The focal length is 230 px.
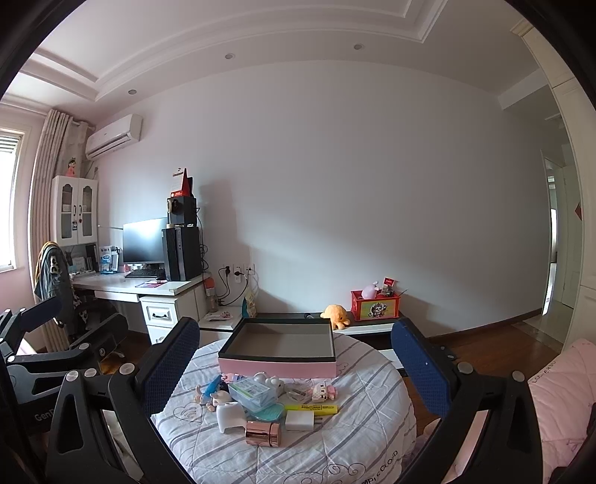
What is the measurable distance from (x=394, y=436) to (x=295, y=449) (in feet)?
0.546

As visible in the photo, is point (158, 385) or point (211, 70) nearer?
point (158, 385)

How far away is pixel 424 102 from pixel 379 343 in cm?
207.8

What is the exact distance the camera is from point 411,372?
8.9cm

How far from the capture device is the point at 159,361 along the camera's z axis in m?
0.075

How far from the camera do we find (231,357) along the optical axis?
1.613 ft

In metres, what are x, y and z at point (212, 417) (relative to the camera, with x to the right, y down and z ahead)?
(-0.152, 0.307, 0.335)

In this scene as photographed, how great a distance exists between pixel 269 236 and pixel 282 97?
1.192 m

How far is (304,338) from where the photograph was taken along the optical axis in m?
0.681

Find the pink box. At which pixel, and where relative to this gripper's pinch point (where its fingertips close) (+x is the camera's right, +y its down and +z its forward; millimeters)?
(277, 366), offset (-37, 216, 350)

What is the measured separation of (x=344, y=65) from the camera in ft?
4.981

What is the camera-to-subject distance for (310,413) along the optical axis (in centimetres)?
34.2

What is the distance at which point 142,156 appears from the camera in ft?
5.612

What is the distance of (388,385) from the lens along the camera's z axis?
410 millimetres

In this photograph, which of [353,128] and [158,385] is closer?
[158,385]

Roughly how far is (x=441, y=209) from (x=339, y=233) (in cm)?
92.2

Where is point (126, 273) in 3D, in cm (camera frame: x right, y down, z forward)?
(-153.4, 16.7, 170.3)
